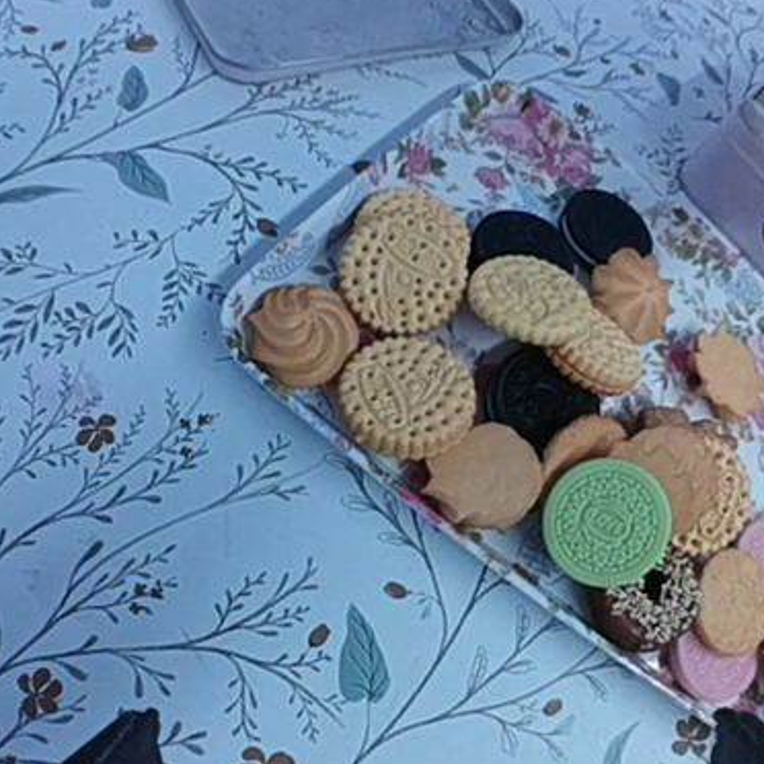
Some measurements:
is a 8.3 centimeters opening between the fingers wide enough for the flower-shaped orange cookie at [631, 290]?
Yes.
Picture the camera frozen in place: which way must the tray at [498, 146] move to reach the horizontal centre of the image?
left
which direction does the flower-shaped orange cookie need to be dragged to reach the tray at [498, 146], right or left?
left
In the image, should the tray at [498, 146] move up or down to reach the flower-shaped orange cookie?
down
